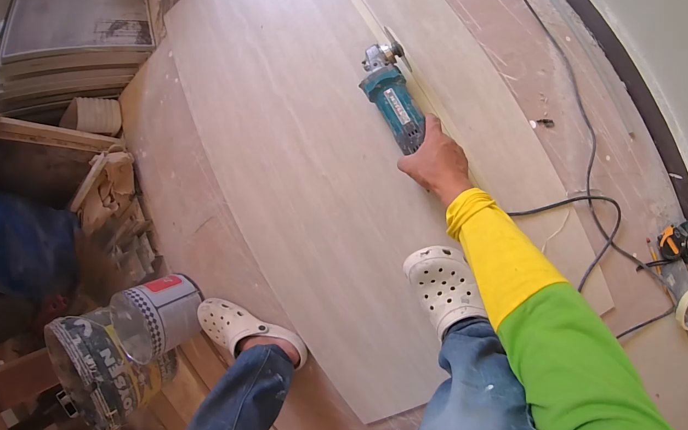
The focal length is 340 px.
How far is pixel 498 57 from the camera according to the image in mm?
536

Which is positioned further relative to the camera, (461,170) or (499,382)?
(461,170)

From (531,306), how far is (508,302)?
0.025 m

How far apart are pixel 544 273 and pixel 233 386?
1.774 feet

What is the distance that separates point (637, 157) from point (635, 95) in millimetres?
126

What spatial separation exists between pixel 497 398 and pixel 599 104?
0.569 m

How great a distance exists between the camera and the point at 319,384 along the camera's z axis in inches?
27.67

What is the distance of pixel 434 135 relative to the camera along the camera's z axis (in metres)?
0.495

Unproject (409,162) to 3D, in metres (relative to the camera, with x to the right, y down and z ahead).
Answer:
(0.099, -0.079, 0.504)

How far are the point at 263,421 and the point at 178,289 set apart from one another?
357 millimetres

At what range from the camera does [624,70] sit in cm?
42.9

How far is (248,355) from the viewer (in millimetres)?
587

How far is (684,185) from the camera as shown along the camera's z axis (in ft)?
1.275

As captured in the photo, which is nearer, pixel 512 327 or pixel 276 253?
pixel 512 327

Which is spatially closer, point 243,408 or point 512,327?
point 512,327

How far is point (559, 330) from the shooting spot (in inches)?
9.65

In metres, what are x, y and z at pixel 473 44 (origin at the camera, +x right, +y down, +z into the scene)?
(0.225, -0.319, 0.540)

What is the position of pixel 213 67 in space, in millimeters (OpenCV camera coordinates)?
(-326, -345, 715)

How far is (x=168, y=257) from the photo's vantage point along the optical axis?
2.683 ft

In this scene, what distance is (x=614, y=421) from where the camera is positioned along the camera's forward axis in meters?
0.142

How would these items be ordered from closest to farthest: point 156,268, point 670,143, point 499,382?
point 499,382, point 670,143, point 156,268

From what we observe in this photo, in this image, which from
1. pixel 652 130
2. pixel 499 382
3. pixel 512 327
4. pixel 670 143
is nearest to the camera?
pixel 499 382

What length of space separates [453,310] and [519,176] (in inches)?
10.33
